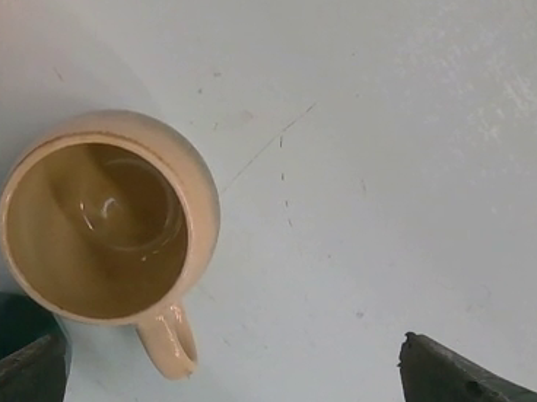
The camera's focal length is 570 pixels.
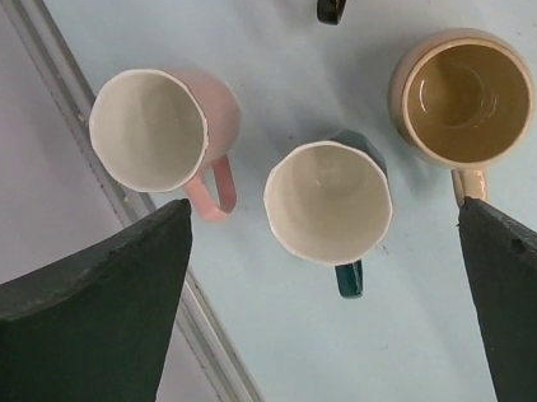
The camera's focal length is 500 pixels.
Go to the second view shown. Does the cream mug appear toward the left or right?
right
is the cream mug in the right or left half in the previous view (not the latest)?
left
